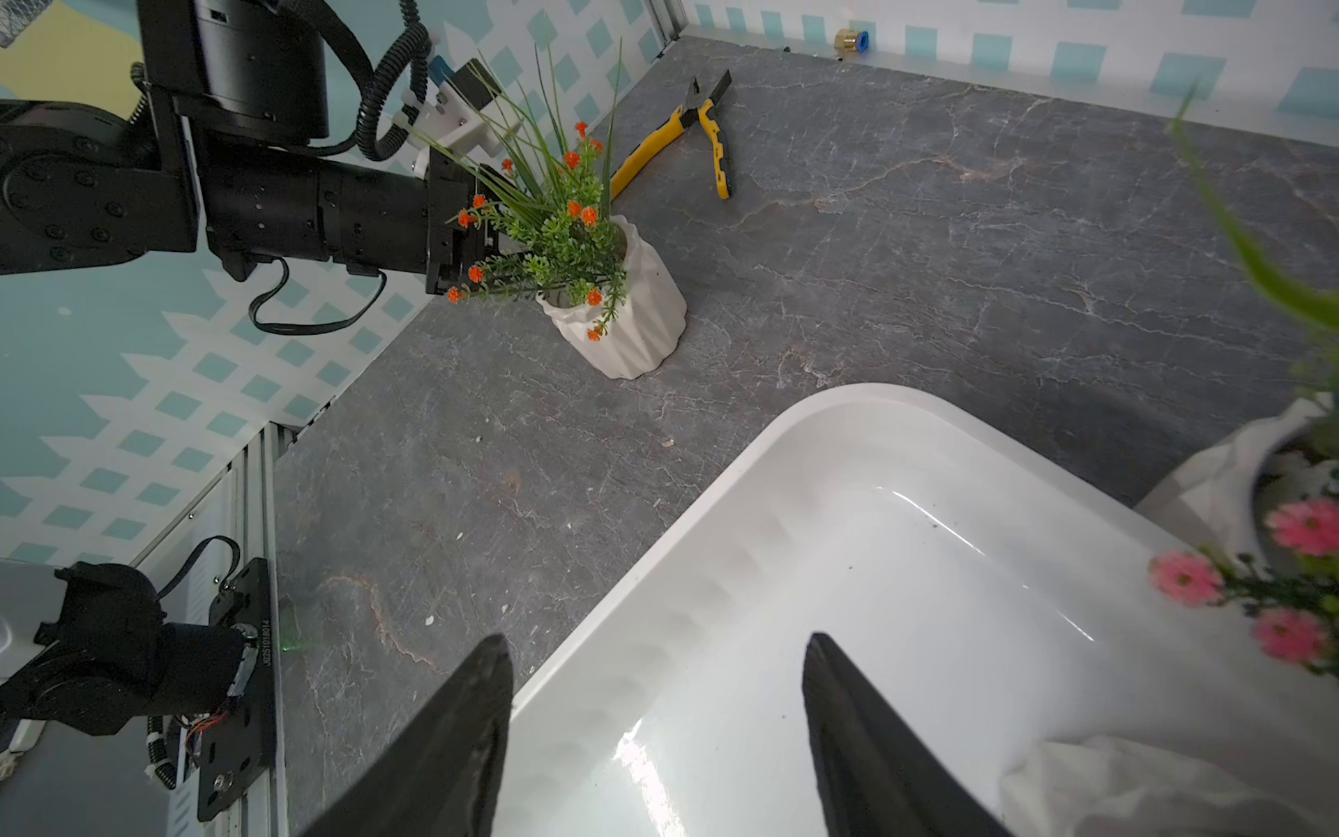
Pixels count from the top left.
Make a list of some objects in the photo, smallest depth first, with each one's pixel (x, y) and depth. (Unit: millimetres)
1. white plastic tray: [1002, 603], 201 mm
2. white potted plant: [608, 291], 282 mm
3. yellow pliers: [685, 116], 476 mm

